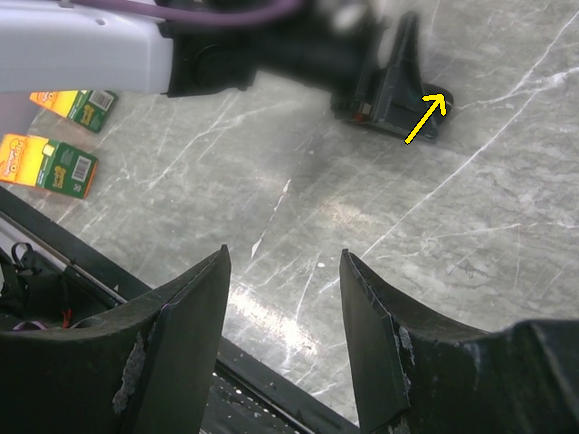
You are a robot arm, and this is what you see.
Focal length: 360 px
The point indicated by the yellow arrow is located 33 cm from the end effector's fingertips.
